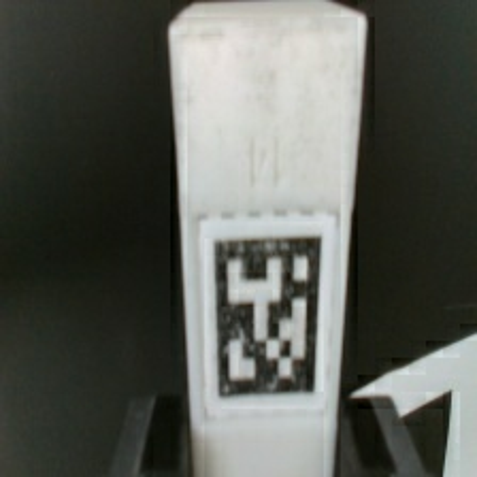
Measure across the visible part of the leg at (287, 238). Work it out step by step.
Physical size ~ 2.7 cm
Edges: (182, 238), (350, 238)
Size in the image = 350 - 182 = 168 px
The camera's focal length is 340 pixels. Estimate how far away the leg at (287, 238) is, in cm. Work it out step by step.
Distance = focal length * physical size / size in the image = 340 * 2.7 / 168 = 5.5 cm
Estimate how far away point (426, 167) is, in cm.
9.7
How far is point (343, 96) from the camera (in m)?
0.05
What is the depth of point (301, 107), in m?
0.05
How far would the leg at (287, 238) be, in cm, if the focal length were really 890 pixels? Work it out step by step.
Distance = focal length * physical size / size in the image = 890 * 2.7 / 168 = 14.3 cm
